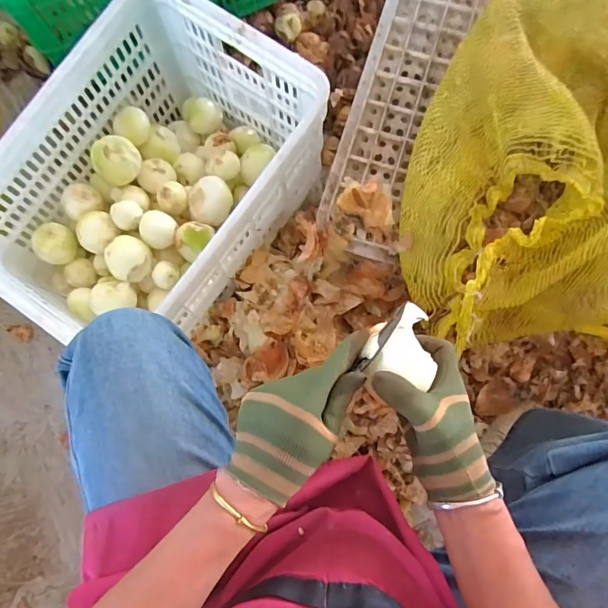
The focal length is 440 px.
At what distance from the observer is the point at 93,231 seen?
2.388 feet

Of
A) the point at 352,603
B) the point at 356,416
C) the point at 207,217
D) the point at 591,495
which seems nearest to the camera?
the point at 352,603

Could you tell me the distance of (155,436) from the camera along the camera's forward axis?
17.32 inches

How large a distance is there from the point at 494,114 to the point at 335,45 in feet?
1.488

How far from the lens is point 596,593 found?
1.075 feet

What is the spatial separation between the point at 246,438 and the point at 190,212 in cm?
51.6

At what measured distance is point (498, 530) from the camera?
334 mm

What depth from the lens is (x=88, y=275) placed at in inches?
31.07

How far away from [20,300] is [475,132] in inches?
24.84

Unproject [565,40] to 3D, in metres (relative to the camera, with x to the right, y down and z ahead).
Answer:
(0.305, -0.302, 0.582)

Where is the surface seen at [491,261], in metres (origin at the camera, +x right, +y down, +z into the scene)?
(0.208, -0.044, 0.515)

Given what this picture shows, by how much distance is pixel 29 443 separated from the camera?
822 mm

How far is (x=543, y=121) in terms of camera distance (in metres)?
0.524

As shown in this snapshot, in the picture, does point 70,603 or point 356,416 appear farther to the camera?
point 356,416

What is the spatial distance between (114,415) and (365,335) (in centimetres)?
27.0

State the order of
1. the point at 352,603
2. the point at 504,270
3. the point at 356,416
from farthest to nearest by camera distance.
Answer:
the point at 356,416 > the point at 504,270 > the point at 352,603

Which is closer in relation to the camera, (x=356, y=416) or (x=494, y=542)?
(x=494, y=542)

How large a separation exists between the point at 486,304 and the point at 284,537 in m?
0.360

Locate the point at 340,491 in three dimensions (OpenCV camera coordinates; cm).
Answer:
(4.7, 24.5, 54.9)

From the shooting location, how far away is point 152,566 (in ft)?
1.061

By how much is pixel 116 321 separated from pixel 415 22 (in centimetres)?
57.5

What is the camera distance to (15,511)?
80.2 centimetres
